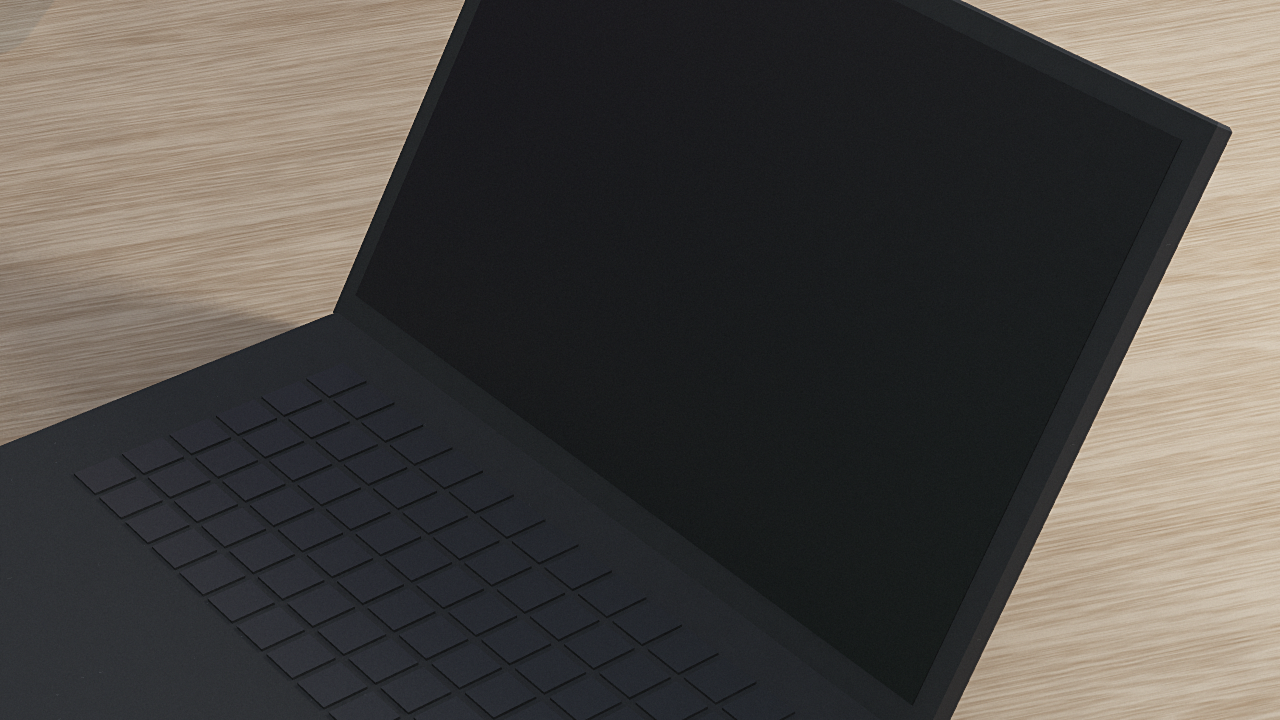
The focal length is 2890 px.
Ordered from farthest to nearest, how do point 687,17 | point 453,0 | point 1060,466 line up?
point 453,0 > point 687,17 > point 1060,466

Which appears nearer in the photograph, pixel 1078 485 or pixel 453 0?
pixel 1078 485

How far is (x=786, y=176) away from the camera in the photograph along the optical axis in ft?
3.108

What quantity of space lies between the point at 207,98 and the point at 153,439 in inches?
11.52

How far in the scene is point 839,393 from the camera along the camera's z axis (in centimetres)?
91.5

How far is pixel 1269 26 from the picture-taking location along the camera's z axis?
129.9cm

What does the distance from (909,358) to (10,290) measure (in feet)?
1.374

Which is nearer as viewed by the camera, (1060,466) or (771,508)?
(1060,466)

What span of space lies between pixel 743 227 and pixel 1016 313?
0.396 ft

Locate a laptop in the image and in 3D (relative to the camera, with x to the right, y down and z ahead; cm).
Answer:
(632,388), at (-0.3, 1.0, 98.0)

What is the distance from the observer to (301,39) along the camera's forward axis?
1331 millimetres

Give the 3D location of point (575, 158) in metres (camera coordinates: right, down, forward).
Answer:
(-0.023, -0.071, 1.020)

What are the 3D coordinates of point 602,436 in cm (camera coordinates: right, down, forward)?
(-1.3, 2.6, 98.7)

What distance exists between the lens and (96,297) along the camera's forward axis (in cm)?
114.1

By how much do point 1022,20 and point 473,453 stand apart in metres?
0.424

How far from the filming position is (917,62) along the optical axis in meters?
0.916

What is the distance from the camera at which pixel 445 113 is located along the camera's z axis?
1075mm

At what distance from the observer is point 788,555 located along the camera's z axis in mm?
918
